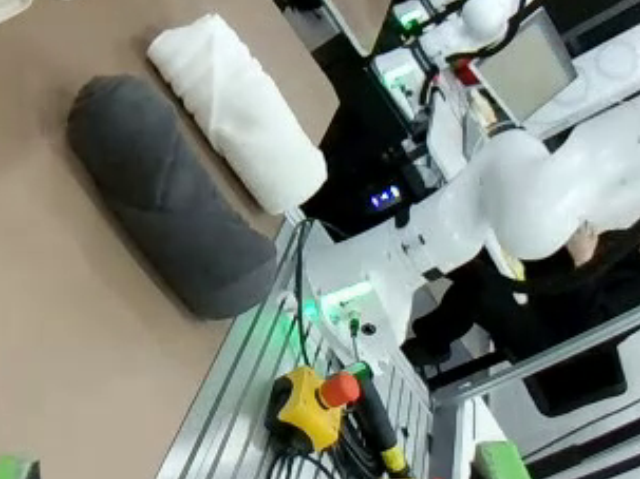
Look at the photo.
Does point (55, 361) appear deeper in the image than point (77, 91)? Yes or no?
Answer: no
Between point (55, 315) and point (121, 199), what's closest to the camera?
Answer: point (55, 315)
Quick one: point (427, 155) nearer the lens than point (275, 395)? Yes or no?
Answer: no
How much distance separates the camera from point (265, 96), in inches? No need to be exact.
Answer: 29 inches
